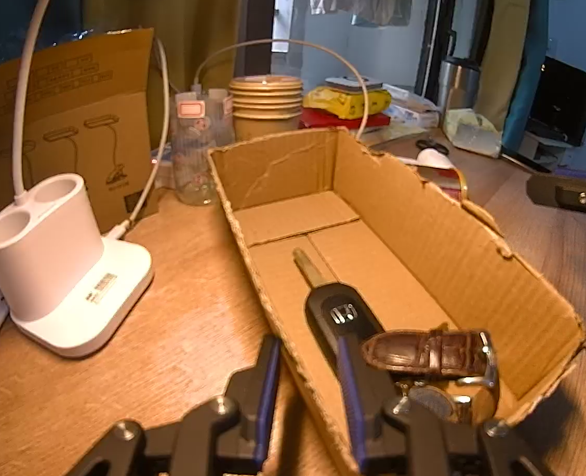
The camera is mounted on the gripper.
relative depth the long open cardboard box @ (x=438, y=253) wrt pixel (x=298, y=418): 57 mm
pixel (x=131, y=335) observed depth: 172 mm
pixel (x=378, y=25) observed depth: 1497 mm
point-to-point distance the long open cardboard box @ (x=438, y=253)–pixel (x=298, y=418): 136 mm
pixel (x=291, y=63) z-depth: 2133 mm
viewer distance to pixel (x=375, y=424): 68 mm
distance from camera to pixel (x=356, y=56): 2239 mm
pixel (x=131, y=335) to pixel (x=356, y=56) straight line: 2642 mm
